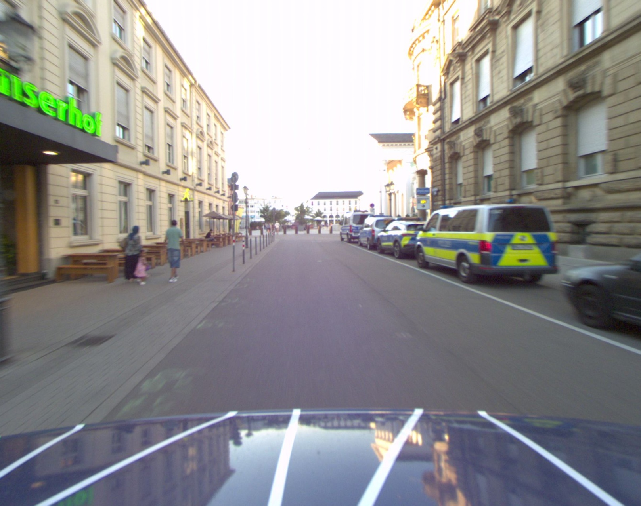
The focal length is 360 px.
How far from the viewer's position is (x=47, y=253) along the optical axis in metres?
9.46

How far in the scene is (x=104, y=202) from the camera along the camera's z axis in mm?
12259

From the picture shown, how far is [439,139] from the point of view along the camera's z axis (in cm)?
2544

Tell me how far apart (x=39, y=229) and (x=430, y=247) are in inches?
438

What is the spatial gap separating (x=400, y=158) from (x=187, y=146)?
2534 inches

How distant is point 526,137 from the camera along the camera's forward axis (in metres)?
17.5

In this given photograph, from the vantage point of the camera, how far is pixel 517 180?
17991 millimetres

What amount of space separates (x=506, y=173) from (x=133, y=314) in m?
17.9

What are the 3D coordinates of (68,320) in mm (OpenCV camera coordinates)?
(-4701, 1247, 6481)

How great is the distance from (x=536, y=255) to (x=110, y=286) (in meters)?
10.7

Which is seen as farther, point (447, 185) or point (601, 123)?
point (447, 185)

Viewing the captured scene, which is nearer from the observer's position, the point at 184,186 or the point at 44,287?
the point at 44,287

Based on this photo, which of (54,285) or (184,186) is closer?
(54,285)

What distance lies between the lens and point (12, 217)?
9.26 metres

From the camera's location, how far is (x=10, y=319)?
654cm

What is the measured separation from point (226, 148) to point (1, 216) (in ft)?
89.2

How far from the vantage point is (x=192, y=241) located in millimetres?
20853

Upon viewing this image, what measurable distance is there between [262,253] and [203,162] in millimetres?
10027

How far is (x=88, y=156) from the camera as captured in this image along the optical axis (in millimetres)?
8138

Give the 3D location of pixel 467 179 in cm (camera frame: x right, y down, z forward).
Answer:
(883, -457, 2239)

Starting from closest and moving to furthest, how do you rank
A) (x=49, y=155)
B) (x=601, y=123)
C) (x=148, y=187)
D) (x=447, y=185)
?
(x=49, y=155) → (x=601, y=123) → (x=148, y=187) → (x=447, y=185)

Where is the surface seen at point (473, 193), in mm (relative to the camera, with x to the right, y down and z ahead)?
(8832, -3566, 21634)

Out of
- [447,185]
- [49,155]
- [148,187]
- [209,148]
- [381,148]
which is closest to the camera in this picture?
[49,155]
